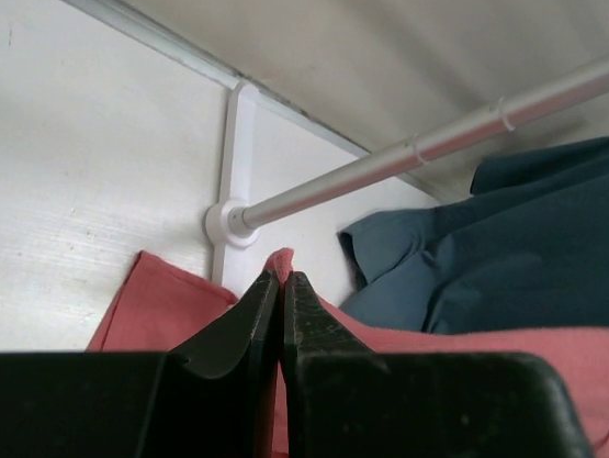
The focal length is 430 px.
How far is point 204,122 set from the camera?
514 mm

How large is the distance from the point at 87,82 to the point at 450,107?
1.632 ft

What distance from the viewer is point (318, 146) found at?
64.8 cm

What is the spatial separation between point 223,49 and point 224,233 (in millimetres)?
250

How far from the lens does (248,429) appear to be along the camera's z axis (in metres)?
0.068

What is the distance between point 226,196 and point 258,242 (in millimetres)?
71

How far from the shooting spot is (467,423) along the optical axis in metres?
0.030

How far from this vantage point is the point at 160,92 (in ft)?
1.583

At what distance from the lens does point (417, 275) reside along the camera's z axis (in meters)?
0.705

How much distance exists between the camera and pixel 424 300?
70.5 centimetres

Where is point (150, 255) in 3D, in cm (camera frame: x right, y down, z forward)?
(-15.2, 2.6, 42.3)

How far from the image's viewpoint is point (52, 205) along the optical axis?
1.242 feet

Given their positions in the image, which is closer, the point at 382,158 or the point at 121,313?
the point at 382,158

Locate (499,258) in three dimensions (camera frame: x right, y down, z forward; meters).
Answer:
(0.319, 0.049, 0.703)

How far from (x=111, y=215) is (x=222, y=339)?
0.371 m

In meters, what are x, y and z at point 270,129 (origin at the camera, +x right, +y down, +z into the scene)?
(-0.047, -0.136, 0.587)

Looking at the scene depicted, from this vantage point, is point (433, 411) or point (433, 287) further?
point (433, 287)

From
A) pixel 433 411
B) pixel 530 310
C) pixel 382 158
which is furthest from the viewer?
pixel 530 310

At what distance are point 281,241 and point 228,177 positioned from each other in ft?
0.353

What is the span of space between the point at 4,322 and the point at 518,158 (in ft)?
2.466

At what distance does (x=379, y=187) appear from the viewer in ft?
2.386

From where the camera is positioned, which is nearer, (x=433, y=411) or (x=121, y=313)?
(x=433, y=411)

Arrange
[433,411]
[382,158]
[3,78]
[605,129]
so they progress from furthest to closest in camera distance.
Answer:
[605,129] → [3,78] → [382,158] → [433,411]
